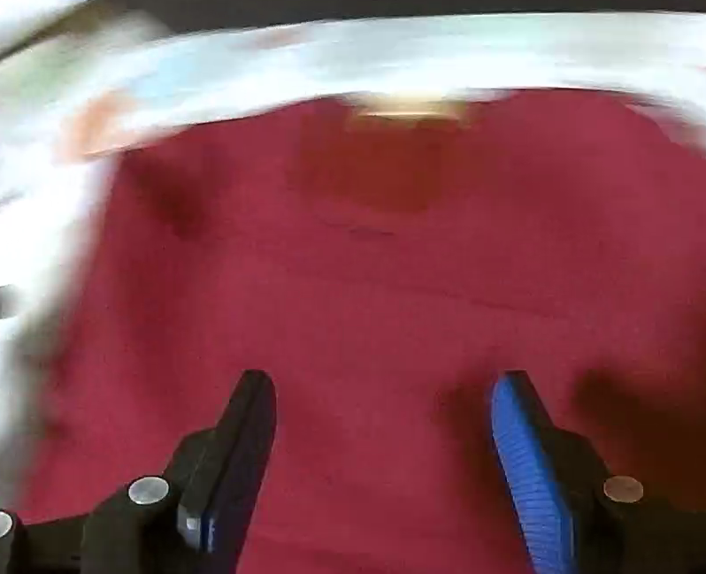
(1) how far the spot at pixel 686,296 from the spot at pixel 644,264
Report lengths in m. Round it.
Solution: About 0.02 m.
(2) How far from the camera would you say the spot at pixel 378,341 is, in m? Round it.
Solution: About 0.23 m.
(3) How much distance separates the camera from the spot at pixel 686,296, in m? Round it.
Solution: About 0.18 m.
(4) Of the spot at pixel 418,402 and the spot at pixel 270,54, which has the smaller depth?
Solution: The spot at pixel 418,402.
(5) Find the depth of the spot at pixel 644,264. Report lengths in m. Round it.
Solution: About 0.19 m.
